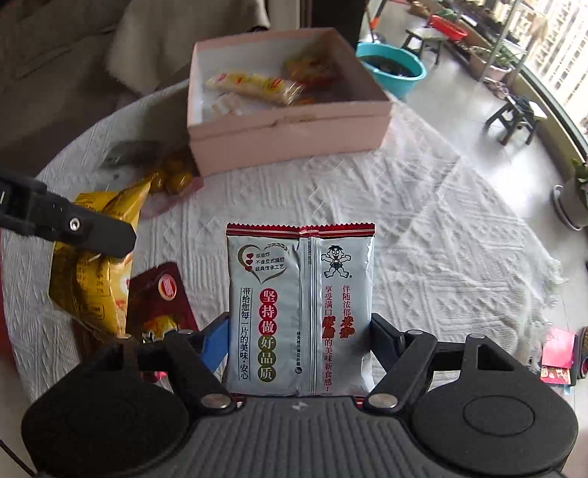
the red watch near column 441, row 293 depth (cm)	Not in frame
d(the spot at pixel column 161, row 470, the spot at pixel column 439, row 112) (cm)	157.3
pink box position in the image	column 288, row 137
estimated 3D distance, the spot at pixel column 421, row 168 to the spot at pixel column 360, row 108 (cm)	10.6
